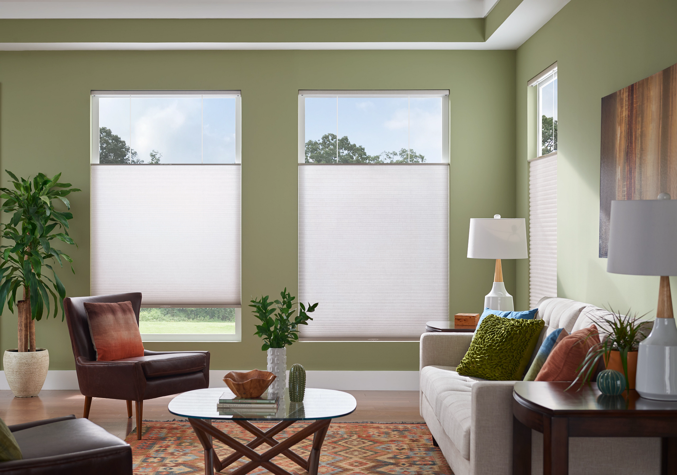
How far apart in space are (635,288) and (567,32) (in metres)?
2.07

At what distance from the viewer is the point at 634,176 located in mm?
3006

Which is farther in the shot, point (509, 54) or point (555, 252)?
point (509, 54)

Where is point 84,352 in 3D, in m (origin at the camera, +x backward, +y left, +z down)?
(-3.95, 1.87, 0.84)

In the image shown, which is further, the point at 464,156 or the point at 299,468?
the point at 464,156

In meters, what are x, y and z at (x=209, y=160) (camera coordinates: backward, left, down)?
(-5.27, 1.26, -0.76)

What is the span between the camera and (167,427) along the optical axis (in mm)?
3969

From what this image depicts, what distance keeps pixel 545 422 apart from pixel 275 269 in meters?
3.46

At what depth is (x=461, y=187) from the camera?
17.0 feet

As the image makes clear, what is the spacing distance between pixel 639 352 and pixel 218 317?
3.94m

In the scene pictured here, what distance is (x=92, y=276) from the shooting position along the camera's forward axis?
5.19m

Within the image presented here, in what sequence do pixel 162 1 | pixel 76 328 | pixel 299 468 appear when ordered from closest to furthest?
pixel 299 468 < pixel 76 328 < pixel 162 1

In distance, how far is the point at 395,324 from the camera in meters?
5.17

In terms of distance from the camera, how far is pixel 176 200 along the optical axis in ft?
17.0

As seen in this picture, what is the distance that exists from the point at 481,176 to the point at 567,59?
143cm

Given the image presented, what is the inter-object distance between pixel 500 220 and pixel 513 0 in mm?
1738

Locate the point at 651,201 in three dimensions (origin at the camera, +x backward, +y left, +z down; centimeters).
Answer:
(-206, -120, -14)

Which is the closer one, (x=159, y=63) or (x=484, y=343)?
(x=484, y=343)

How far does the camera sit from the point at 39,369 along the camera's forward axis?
482 cm

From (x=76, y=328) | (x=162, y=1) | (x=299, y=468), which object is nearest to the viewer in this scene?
(x=299, y=468)

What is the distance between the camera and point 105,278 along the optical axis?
5195 millimetres

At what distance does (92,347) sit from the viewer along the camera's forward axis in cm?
402

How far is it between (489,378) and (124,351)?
103 inches
